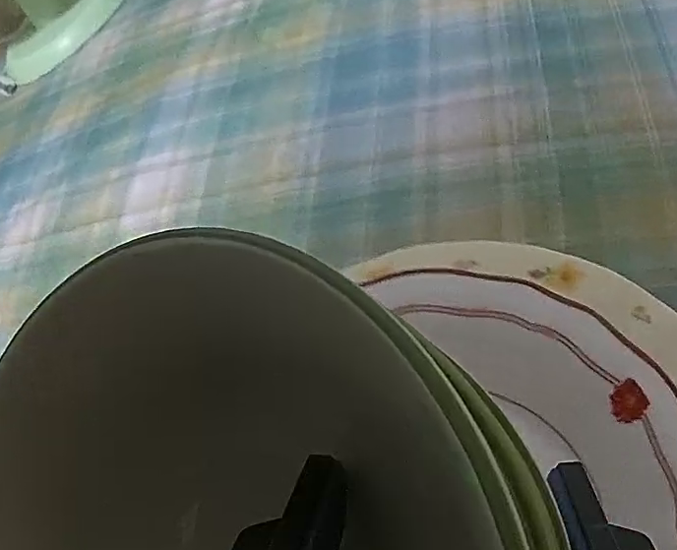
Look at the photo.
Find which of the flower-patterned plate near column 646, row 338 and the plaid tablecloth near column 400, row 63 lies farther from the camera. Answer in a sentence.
The farther one is the plaid tablecloth.
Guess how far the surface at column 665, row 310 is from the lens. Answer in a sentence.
It's about 173 mm away.
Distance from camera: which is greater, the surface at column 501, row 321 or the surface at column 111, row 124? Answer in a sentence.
The surface at column 111, row 124 lies farther out.
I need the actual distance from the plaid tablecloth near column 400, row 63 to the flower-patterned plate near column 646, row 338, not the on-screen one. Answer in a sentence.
They're about 227 mm apart.
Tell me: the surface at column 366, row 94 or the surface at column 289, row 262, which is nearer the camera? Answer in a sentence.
The nearer one is the surface at column 289, row 262.
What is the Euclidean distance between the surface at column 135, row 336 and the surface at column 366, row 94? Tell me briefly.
Just about 251 mm.
